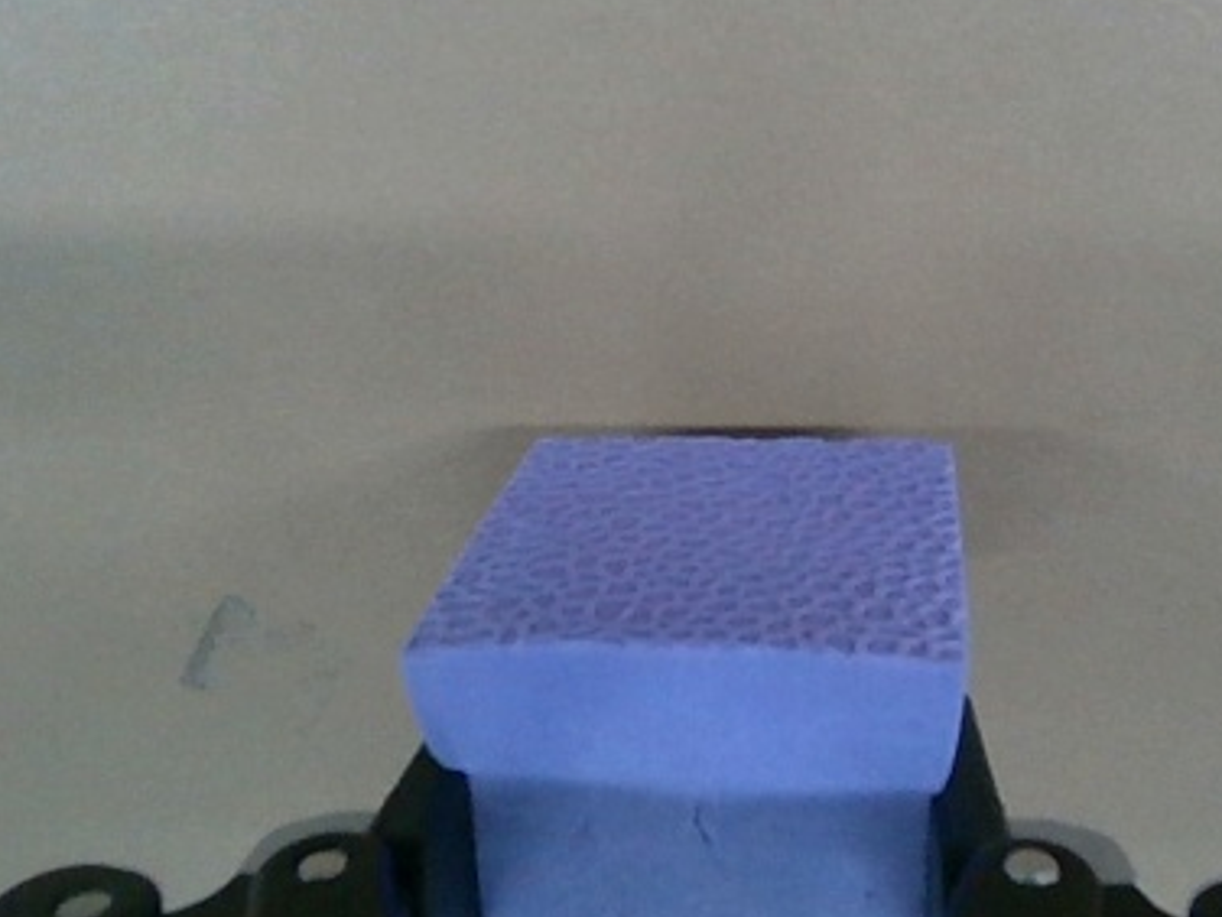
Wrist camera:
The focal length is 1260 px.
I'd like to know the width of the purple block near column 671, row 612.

I'd say 5.6 centimetres.

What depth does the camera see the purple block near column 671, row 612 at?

It's 13.1 centimetres away.

